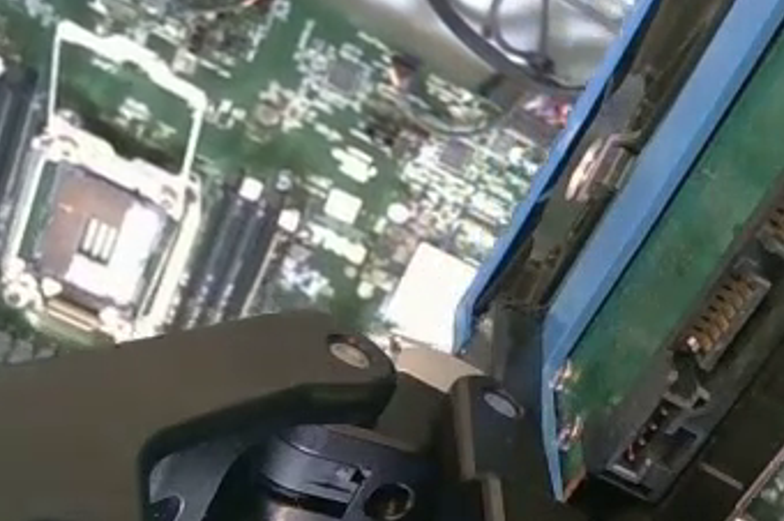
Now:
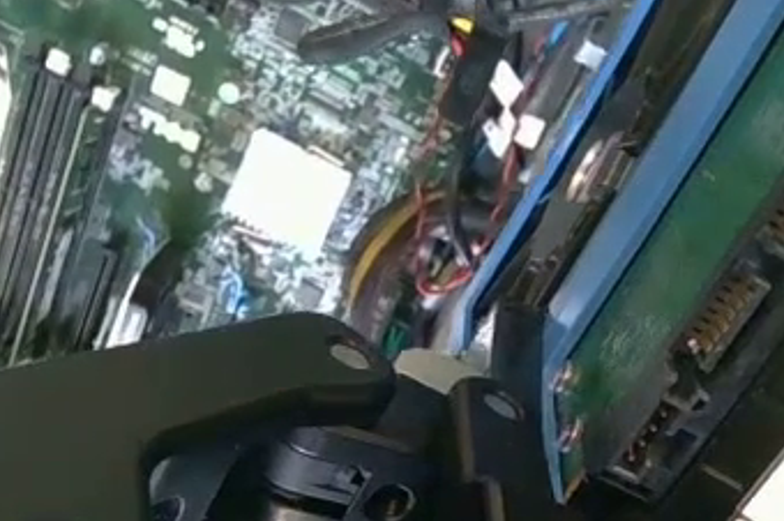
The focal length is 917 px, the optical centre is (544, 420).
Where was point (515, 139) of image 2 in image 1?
hidden
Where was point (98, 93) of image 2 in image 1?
[284, 216]
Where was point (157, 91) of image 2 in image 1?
[330, 211]
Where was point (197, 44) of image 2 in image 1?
[370, 171]
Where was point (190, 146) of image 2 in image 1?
[356, 258]
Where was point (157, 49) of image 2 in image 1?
[334, 175]
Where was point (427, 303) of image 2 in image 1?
hidden
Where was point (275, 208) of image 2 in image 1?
[430, 313]
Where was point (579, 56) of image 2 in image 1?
hidden
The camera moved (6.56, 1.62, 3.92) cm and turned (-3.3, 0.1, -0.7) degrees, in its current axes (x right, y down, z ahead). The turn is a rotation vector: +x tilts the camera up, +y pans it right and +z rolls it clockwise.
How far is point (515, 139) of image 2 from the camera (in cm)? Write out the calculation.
In image 1: hidden, so can't triangulate
Estimated depth ≈ 35.5 cm
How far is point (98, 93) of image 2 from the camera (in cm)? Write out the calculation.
In image 1: (284, 216)
Lens distortion: small
Without the rotation = (284, 216) rotated by (3.3, -0.1, 0.7) degrees = (281, 156)
Shift in x = 281 - 98 = 183 px
Pixels from centre = 281 - 544 = -263 px
Depth = (focal length · move right - pixels from centre · move ahead) / shift = (917 · 6.56 - (-263) · 3.92) / 183 = (6015.52 - (-1030.96)) / 183 = 7046.48 / 183 = 38.5 cm
